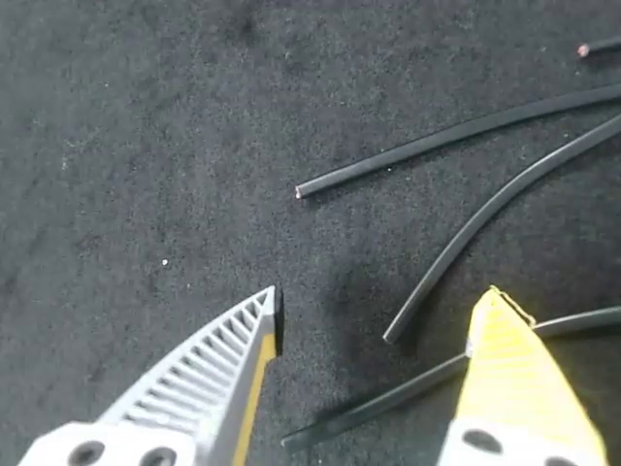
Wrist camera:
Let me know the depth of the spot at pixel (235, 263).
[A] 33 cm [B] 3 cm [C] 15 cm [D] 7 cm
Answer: C
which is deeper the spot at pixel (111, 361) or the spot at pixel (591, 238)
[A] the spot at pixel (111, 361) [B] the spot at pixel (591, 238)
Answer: A
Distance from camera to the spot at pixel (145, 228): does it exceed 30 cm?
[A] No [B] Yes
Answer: A
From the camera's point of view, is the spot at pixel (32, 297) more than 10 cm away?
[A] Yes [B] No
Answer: A
